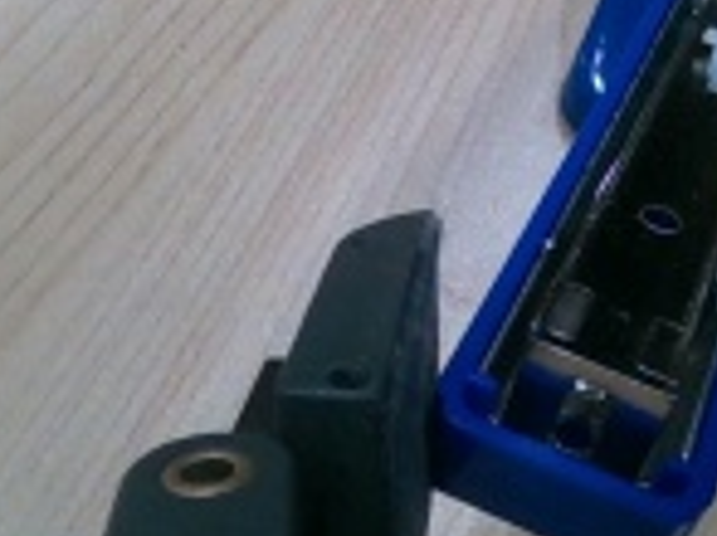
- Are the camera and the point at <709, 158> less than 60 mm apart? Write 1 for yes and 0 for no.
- 0
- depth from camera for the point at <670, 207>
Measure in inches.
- 4.0 in.
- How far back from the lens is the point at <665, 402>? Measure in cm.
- 8.4 cm.
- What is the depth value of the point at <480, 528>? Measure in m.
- 0.151 m.
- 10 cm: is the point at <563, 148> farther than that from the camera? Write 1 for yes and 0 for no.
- 1
